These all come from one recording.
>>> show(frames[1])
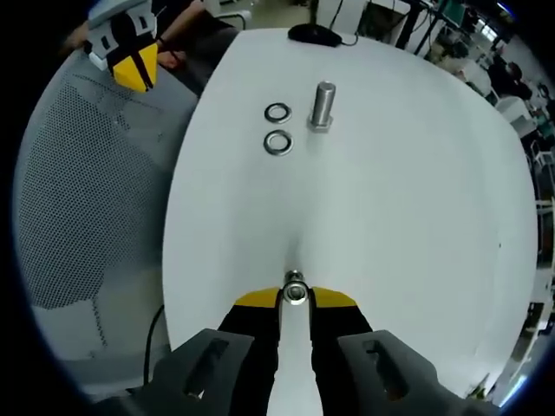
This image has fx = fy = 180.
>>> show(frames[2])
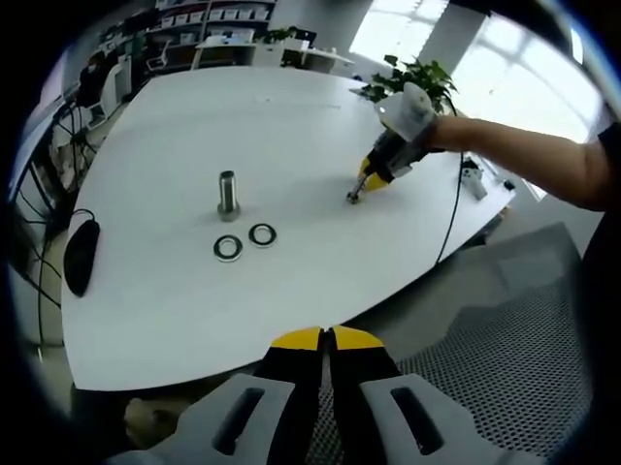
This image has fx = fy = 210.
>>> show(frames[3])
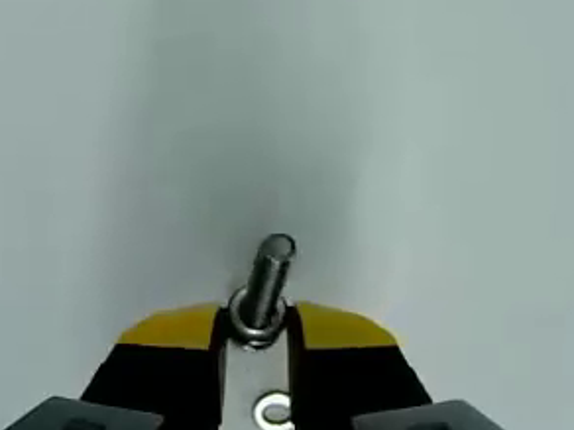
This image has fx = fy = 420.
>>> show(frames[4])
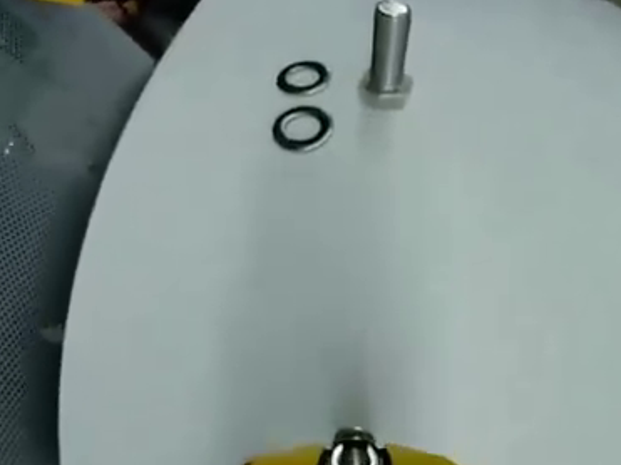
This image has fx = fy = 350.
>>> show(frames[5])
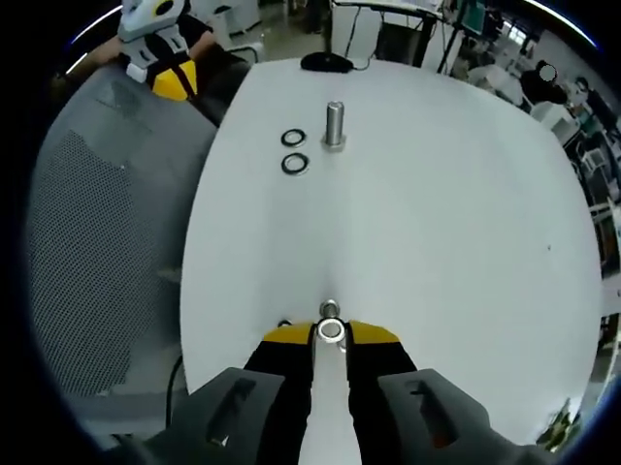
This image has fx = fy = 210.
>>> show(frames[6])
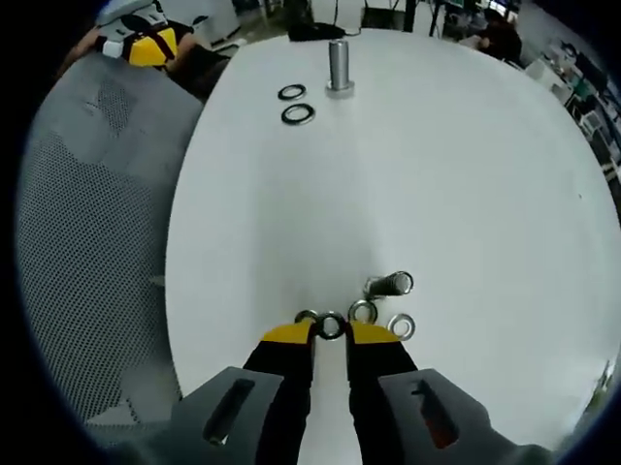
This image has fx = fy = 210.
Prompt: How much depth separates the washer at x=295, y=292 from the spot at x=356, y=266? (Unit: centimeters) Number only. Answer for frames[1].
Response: 6.2

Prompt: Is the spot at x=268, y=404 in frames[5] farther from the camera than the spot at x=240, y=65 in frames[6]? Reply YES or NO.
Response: NO

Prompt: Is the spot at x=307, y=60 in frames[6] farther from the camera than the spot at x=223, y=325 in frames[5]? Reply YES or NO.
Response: YES

